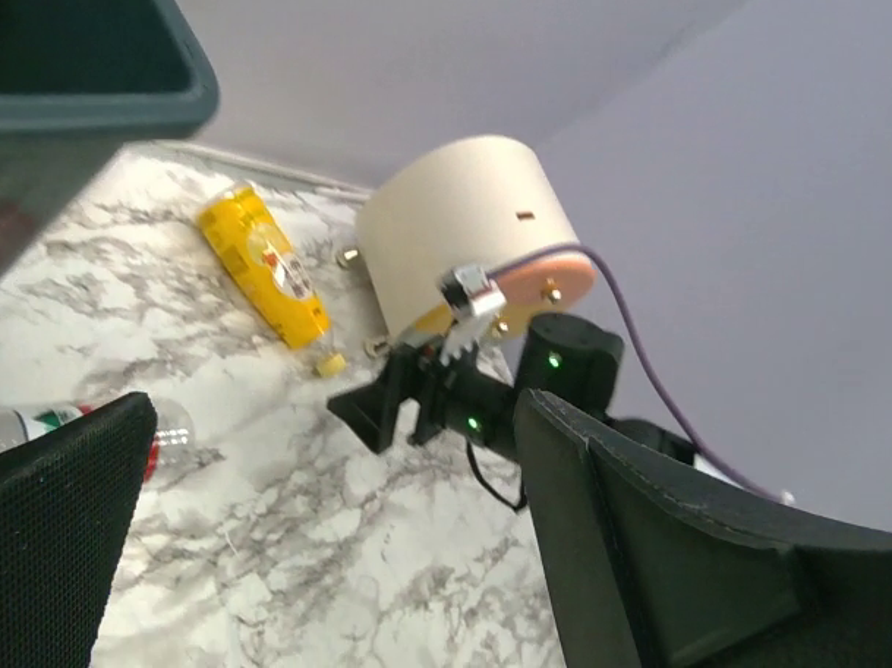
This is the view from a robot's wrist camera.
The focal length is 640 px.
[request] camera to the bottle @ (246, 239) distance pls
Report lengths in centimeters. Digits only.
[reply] 63.3
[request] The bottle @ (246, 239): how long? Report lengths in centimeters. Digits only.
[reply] 21.9
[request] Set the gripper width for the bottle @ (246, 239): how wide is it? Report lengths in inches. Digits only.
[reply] 2.5
